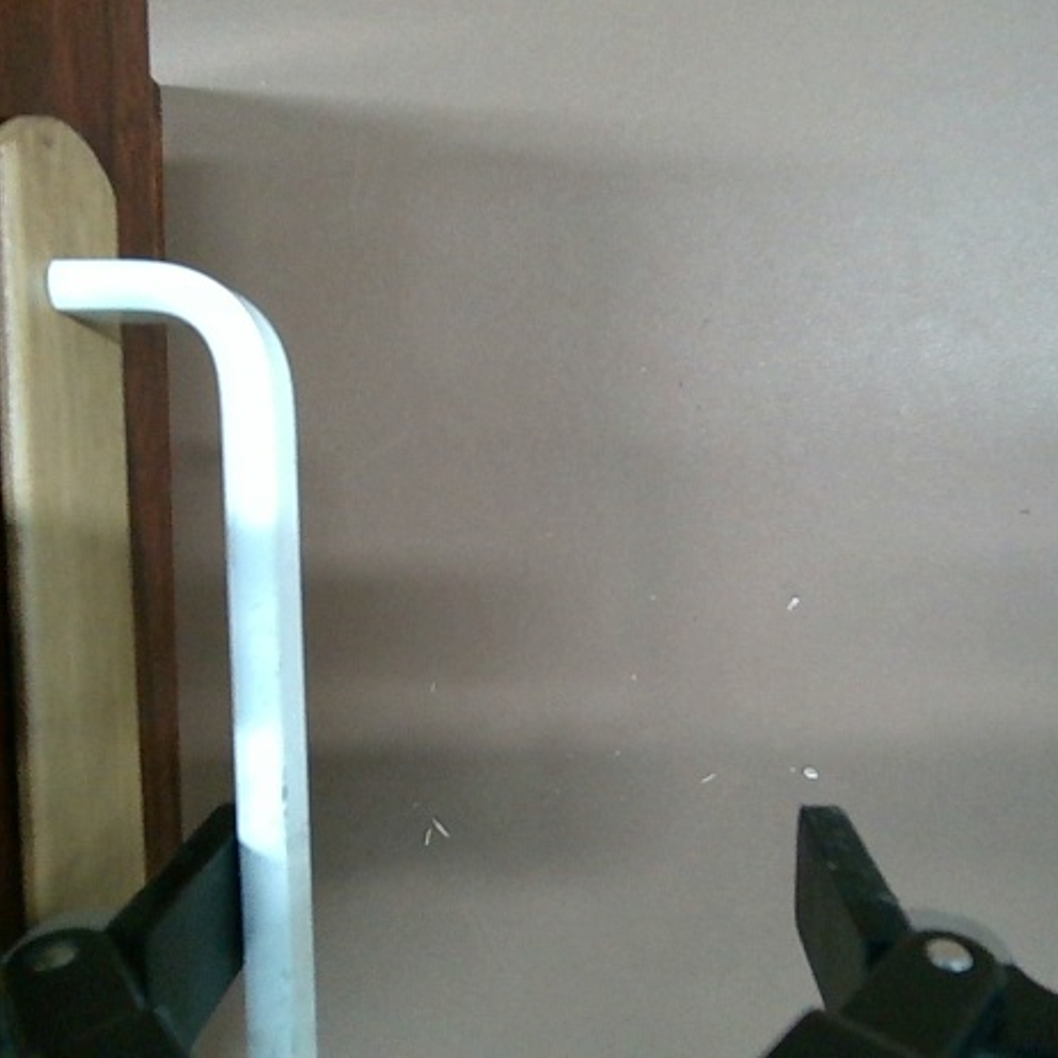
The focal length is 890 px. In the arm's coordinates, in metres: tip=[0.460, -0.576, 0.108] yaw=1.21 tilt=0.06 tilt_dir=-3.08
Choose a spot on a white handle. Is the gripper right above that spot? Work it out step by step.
White handle: pixel (88, 289)
Spot straight below the gripper: (568, 700)
Offset right in the picture ≈ -0.065 m
Offset up in the picture ≈ 0.099 m
Picture right, in the arm's axes = (cos(yaw), sin(yaw)) = (cos(1.21), sin(1.21)) = (0.353, 0.936)
Picture up, in the arm's axes = (-sin(yaw), cos(yaw)) = (-0.936, 0.353)
Move = offset right × picture right + offset up × picture up = -0.065 × (0.353, 0.936) + 0.099 × (-0.936, 0.353) = (-0.116, -0.026) m
Target = tip + move = (0.460, -0.576) + (-0.116, -0.026) = (0.344, -0.602) m
Length of the move = √((-0.116)² + (-0.026)²) = 0.119 m
Lined up (within 0.02 m)? 0.119 ≥ 0.02, so no
